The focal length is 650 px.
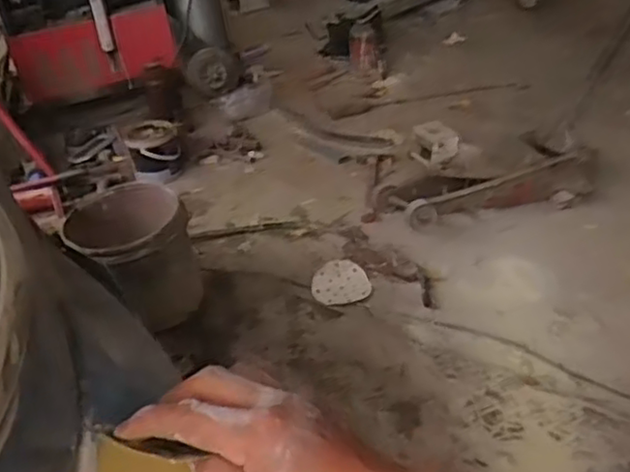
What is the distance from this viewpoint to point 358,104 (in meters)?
2.676

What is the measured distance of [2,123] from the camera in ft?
7.202

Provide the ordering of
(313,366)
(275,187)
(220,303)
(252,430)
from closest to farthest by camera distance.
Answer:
(252,430) → (313,366) → (220,303) → (275,187)

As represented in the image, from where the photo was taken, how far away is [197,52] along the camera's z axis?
2.839 m

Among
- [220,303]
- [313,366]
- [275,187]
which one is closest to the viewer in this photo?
[313,366]

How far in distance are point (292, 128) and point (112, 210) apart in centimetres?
108.1

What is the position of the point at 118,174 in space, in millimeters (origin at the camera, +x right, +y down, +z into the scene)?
(-633, -195, 2161)

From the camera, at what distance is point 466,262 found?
1.693 metres

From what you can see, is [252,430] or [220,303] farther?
[220,303]

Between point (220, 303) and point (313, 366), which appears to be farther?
point (220, 303)

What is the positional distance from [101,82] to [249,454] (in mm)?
2575

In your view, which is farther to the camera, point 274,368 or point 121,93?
point 121,93

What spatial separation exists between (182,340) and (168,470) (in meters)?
1.112

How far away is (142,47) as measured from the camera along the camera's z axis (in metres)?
2.710

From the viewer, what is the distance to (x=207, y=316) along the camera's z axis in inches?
59.88

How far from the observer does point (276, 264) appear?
1702mm

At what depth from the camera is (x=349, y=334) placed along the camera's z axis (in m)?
1.441

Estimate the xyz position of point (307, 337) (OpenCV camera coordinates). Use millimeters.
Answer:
(-17, 227, 1450)

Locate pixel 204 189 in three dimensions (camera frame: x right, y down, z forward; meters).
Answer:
(-0.354, -0.148, 2.138)

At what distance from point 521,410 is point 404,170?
1091mm

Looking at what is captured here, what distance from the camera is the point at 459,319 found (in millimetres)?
1417

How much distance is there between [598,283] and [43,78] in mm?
2170

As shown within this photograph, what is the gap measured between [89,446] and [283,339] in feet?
3.528
